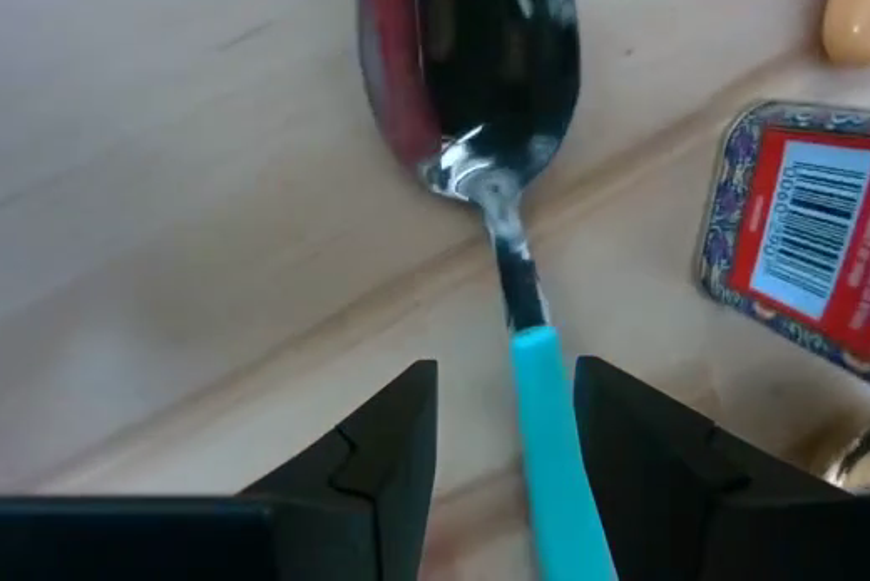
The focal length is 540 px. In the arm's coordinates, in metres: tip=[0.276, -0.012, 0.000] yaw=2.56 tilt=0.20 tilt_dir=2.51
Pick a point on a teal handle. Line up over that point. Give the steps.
Teal handle: pixel (554, 431)
Going straight down, the gripper lands at: (507, 374)
Offset right in the image ≈ 0.011 m
Offset up in the image ≈ -0.014 m
Image right, in the arm's axes = (cos(yaw), sin(yaw)) = (cos(2.56), sin(2.56)) = (-0.836, 0.549)
Image up, in the arm's axes = (-sin(yaw), cos(yaw)) = (-0.549, -0.836)
Move = offset right × image right + offset up × image up = 0.011 × (-0.836, 0.549) + (-0.014) × (-0.549, -0.836) = (-0.002, 0.018) m
Goal = tip + move = (0.276, -0.012) + (-0.002, 0.018) = (0.274, 0.006) m
Distance to move = √((-0.002)² + 0.018²) = 0.018 m
Lined up to begin with (within 0.02 m)? 0.018 < 0.02, so yes
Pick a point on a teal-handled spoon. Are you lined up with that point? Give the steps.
Teal-handled spoon: pixel (489, 164)
Going straight down, the gripper lands at: (507, 374)
Offset right in the image ≈ -0.004 m
Offset up in the image ≈ 0.042 m
Image right, in the arm's axes = (cos(yaw), sin(yaw)) = (cos(2.56), sin(2.56)) = (-0.836, 0.549)
Image up, in the arm's axes = (-sin(yaw), cos(yaw)) = (-0.549, -0.836)
Move = offset right × image right + offset up × image up = -0.004 × (-0.836, 0.549) + 0.042 × (-0.549, -0.836) = (-0.020, -0.037) m
Goal = tip + move = (0.276, -0.012) + (-0.020, -0.037) = (0.256, -0.049) m
Distance to move = √((-0.020)² + (-0.037)²) = 0.042 m
Lined up (within 0.02 m)? 0.042 ≥ 0.02, so no
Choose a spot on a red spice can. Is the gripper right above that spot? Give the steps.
Red spice can: pixel (857, 263)
Going straight down, the gripper lands at: (507, 374)
Offset right in the image ≈ 0.051 m
Offset up in the image ≈ 0.029 m
Image right, in the arm's axes = (cos(yaw), sin(yaw)) = (cos(2.56), sin(2.56)) = (-0.836, 0.549)
Image up, in the arm's axes = (-sin(yaw), cos(yaw)) = (-0.549, -0.836)
Move = offset right × image right + offset up × image up = 0.051 × (-0.836, 0.549) + 0.029 × (-0.549, -0.836) = (-0.059, 0.004) m
Goal = tip + move = (0.276, -0.012) + (-0.059, 0.004) = (0.217, -0.008) m
Distance to move = √((-0.059)² + 0.004²) = 0.059 m
Lined up (within 0.02 m)? 0.059 ≥ 0.02, so no
